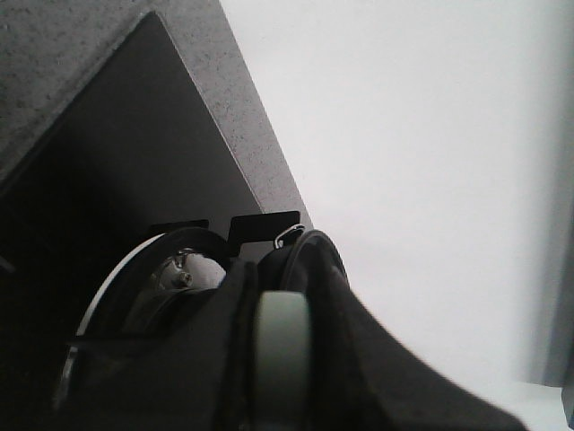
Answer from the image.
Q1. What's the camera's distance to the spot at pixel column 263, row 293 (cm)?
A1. 11cm or so.

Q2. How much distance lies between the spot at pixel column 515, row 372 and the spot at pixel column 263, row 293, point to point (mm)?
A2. Around 783mm.

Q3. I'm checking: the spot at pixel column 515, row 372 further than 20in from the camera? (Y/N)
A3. Y.

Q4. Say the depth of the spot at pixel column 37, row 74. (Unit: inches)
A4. The depth is 7in.

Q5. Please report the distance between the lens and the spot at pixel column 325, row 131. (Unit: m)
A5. The camera is 0.44m from the spot at pixel column 325, row 131.

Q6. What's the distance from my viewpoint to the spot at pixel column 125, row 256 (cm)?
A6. Its depth is about 23cm.

